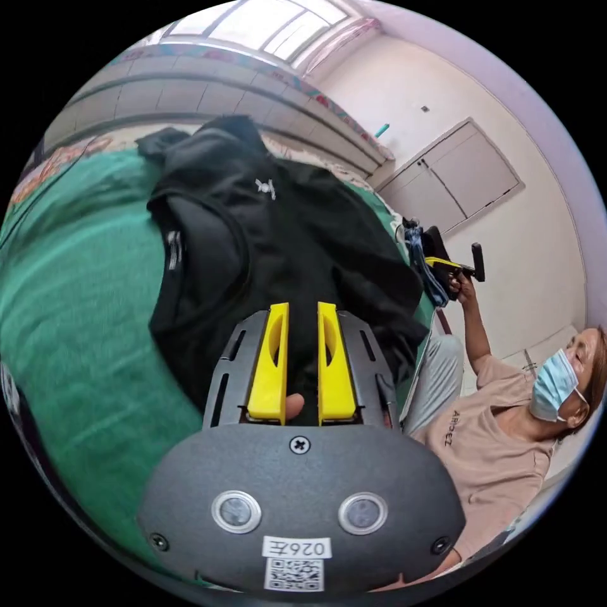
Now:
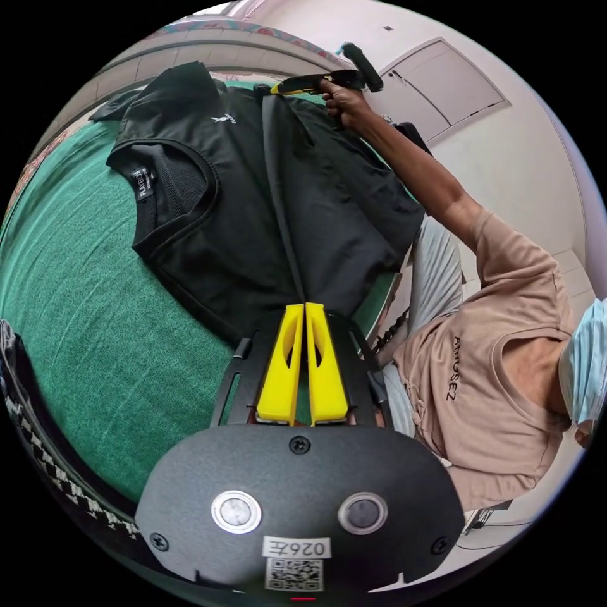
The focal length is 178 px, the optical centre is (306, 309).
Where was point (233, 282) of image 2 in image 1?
hidden
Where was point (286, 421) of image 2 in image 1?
on the gripper
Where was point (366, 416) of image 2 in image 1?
on the gripper
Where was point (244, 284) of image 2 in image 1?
hidden
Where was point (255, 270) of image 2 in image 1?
hidden
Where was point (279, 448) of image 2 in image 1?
on the gripper
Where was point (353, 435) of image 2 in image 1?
on the gripper
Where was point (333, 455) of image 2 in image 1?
on the gripper
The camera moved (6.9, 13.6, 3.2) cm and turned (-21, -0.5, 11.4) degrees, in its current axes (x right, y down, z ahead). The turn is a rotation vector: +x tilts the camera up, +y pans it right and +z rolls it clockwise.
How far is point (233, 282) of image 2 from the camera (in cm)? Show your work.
Same point in image 1: hidden, so can't triangulate
Depth ≈ 19.5 cm
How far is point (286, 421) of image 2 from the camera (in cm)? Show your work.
Same point in image 1: it moves with the camera, so can't triangulate
Depth ≈ 6.2 cm
